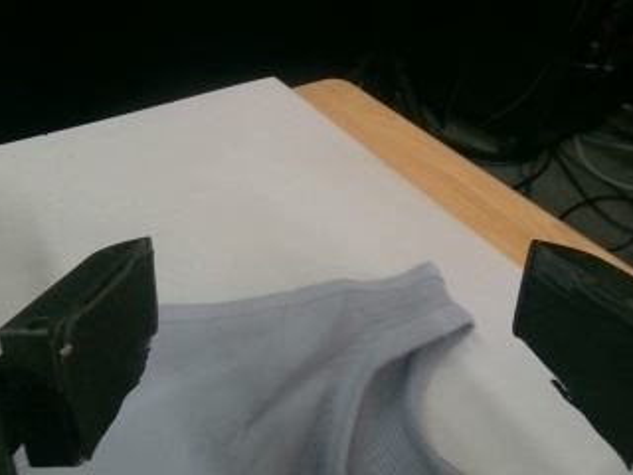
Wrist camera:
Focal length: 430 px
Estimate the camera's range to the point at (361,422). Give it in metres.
0.201 m

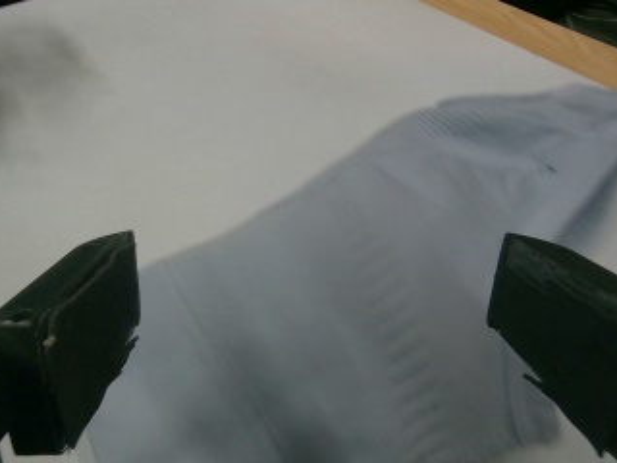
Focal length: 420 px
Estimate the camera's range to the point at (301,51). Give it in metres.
0.365 m

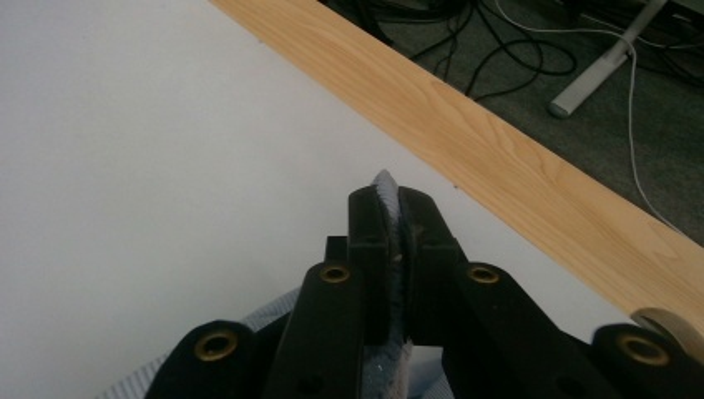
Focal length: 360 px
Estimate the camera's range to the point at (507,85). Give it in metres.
1.240 m

